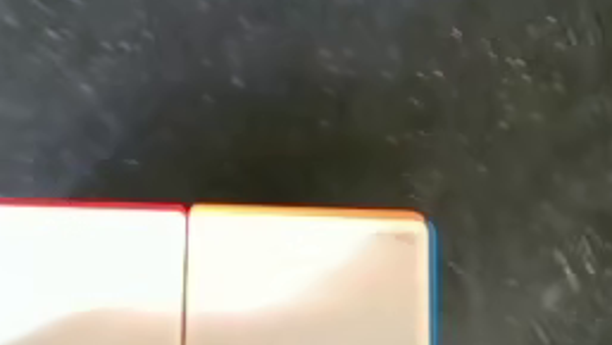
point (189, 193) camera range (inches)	5
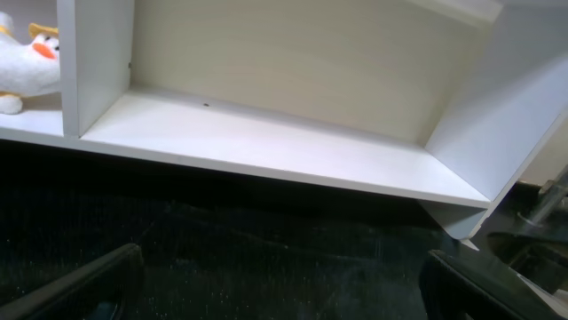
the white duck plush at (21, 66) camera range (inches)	10
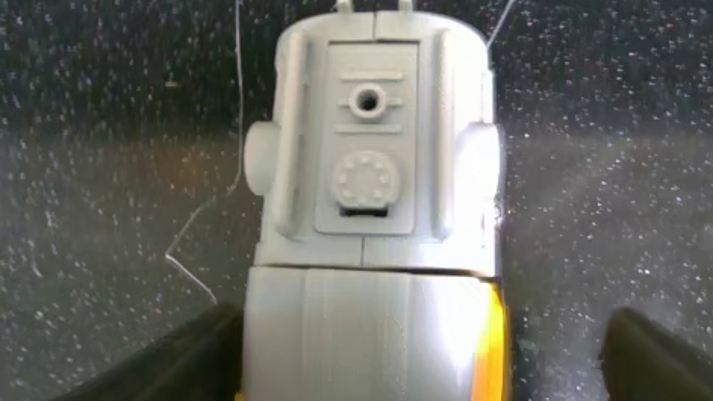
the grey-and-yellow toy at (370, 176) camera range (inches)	3
